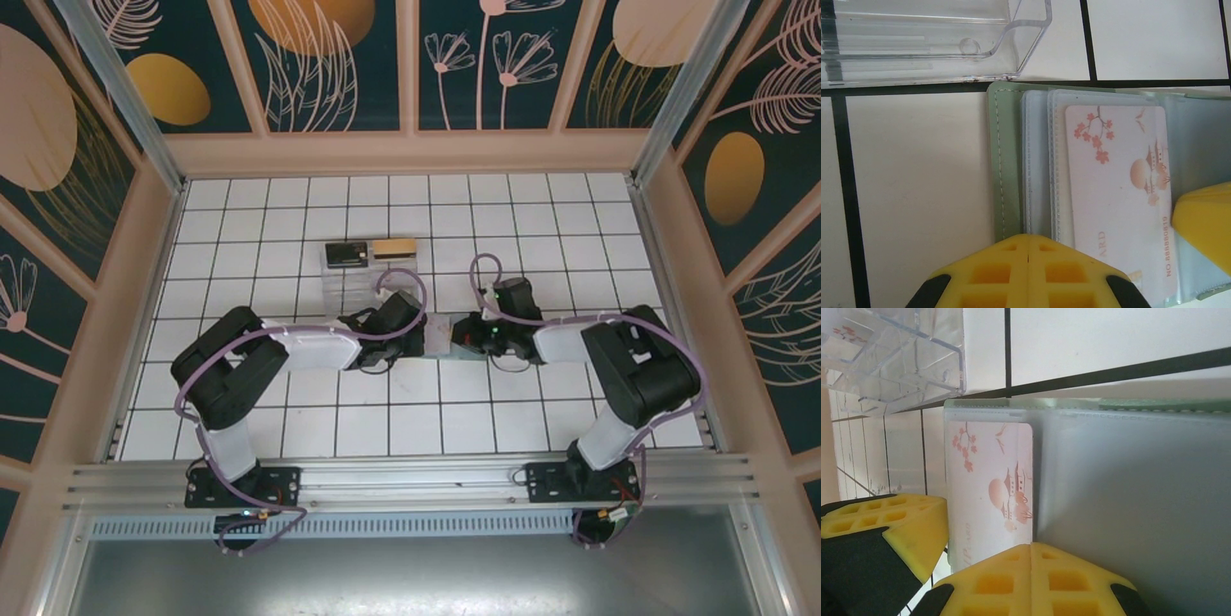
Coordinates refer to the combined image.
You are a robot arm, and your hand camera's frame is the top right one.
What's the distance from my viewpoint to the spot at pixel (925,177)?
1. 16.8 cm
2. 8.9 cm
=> 2
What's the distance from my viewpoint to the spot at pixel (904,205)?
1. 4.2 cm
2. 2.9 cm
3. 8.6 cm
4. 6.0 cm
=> 3
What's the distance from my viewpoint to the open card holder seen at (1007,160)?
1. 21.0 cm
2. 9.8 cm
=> 2
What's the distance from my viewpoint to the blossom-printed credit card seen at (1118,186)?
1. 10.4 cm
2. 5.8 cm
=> 1
